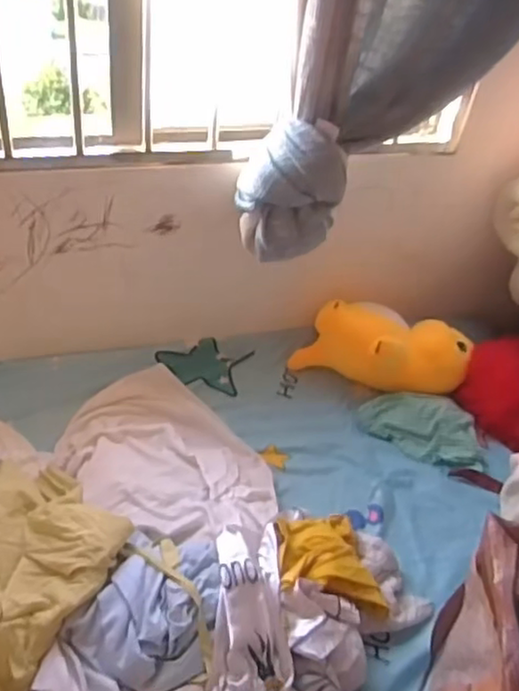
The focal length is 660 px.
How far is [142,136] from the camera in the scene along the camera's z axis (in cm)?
118.5

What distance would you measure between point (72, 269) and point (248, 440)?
48.7 cm

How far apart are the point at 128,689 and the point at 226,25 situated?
104.8 cm

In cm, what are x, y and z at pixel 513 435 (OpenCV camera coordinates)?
(48.9, 17.8, 131.6)

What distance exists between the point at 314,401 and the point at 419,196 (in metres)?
0.490

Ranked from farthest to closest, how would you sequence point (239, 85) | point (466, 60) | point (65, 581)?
point (239, 85), point (466, 60), point (65, 581)

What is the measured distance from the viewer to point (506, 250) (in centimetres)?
152.3

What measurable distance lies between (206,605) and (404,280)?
94.8cm

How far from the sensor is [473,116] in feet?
4.446

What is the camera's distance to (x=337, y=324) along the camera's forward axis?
4.520 ft

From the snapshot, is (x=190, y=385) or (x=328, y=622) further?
(x=190, y=385)

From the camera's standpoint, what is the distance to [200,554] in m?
0.945

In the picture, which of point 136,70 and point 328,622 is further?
point 136,70

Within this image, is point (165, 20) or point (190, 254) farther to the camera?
point (190, 254)

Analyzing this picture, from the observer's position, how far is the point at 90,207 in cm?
122.0

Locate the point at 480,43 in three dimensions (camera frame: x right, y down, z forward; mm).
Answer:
(337, -465, 1081)

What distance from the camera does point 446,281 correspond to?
5.241 ft

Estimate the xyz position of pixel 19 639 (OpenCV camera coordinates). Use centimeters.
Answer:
(-32.4, 39.8, 84.1)

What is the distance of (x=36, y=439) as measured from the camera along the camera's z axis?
4.075 feet

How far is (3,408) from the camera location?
4.230ft

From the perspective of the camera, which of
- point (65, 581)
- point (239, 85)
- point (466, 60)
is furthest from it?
point (239, 85)

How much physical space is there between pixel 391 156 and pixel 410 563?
797 millimetres

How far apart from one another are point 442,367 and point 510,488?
0.278 metres
